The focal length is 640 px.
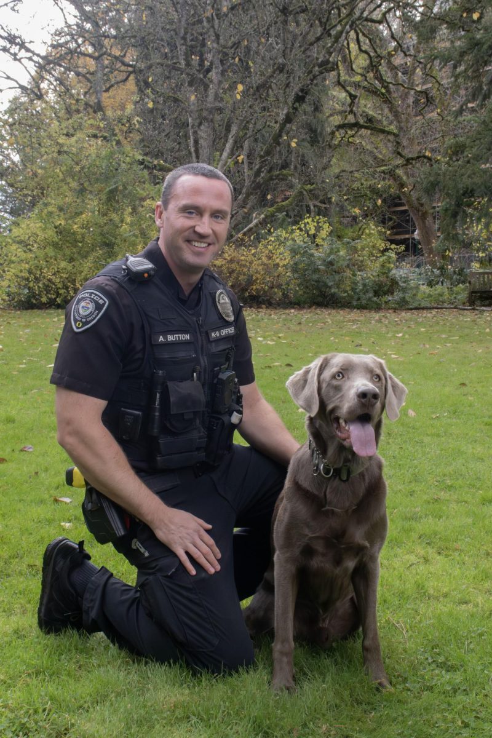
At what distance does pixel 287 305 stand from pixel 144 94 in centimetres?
702

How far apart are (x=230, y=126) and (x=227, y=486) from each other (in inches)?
612

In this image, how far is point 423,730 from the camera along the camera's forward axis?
93.8 inches

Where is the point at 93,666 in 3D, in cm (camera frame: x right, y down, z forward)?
(-64, 126, 273)

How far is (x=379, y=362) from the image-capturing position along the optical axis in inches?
111

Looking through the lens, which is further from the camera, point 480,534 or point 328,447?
point 480,534

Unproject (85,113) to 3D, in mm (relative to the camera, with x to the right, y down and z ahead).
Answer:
(-4778, -7592, 19125)

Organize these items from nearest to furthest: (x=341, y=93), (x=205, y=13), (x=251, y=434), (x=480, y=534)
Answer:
1. (x=251, y=434)
2. (x=480, y=534)
3. (x=205, y=13)
4. (x=341, y=93)

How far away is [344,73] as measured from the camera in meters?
23.8

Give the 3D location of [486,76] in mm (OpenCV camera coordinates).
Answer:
(5538, -6743, 14844)

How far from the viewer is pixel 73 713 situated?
2.42 meters

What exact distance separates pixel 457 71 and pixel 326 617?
52.8 feet

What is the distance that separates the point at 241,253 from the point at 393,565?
14008mm

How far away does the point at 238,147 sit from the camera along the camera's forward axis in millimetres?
17984

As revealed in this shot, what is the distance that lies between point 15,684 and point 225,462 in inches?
52.1

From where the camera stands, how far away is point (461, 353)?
10.7 m

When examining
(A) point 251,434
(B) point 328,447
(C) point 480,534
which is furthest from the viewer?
(C) point 480,534

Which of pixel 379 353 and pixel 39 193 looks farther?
pixel 39 193

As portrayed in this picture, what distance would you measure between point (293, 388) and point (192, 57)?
15.7 metres

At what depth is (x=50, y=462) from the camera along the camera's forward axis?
5352 mm

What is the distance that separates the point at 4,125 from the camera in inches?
655

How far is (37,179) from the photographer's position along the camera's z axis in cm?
1639
